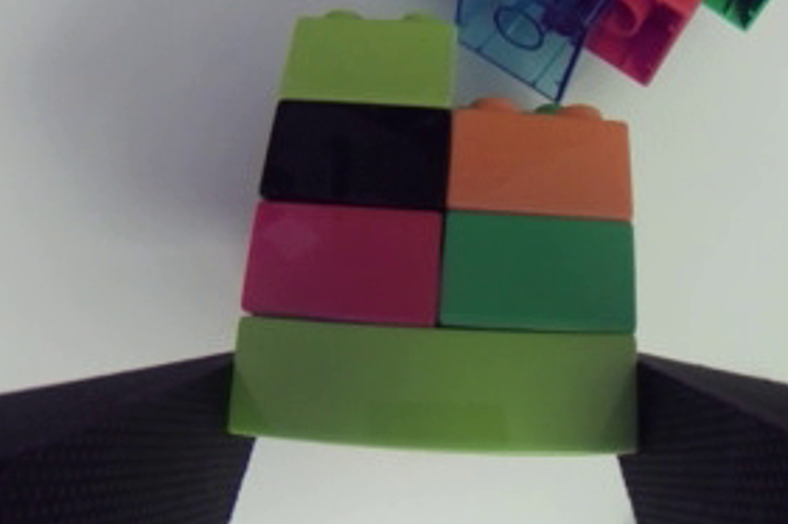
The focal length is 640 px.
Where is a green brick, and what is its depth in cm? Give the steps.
Position in the image: (419, 388)
Opposite edges: (431, 449), (437, 329)
Apparent size = √((437 - 431)² + (449 - 329)²) = 120 px
True size ≈ 2.0 cm
Distance from the camera = focal length · true size / apparent size = 640 · 2.0 / 120 = 10.7 cm
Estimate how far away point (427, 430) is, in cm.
9.6
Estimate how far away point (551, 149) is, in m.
0.115
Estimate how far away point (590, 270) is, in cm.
10.6
